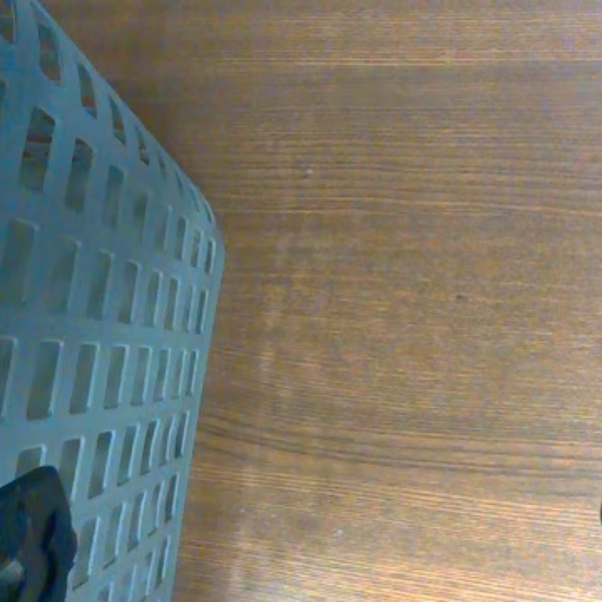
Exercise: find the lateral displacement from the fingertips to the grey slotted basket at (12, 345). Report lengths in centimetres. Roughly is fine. Roughly 10 centimetres to the left for the grey slotted basket at (12, 345).
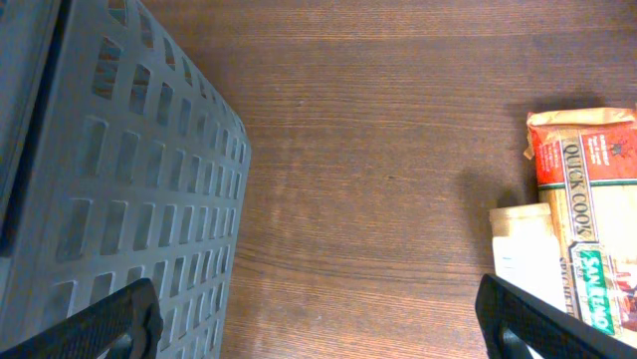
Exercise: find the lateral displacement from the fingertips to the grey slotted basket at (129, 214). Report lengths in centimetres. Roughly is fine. Roughly 10 centimetres to the left for the grey slotted basket at (129, 214).
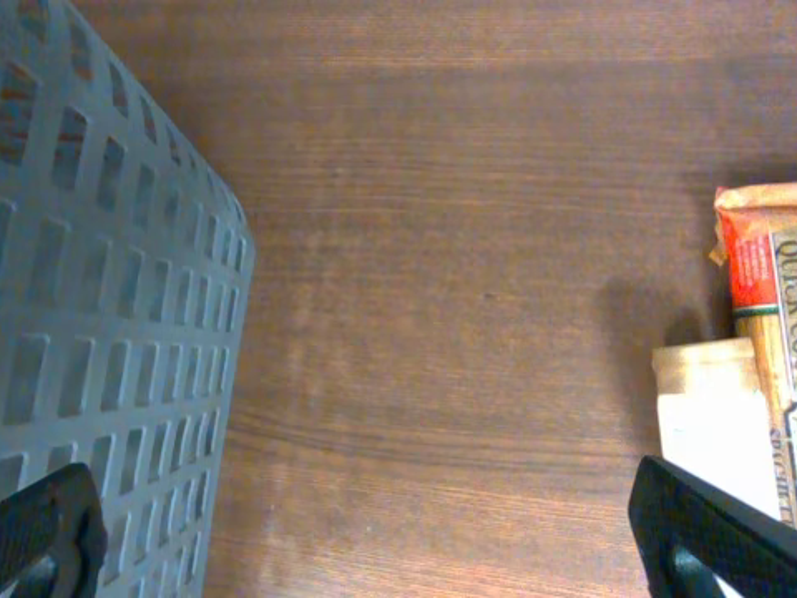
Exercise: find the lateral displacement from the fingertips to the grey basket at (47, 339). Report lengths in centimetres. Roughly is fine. Roughly 10 centimetres to the left for the grey basket at (47, 339).
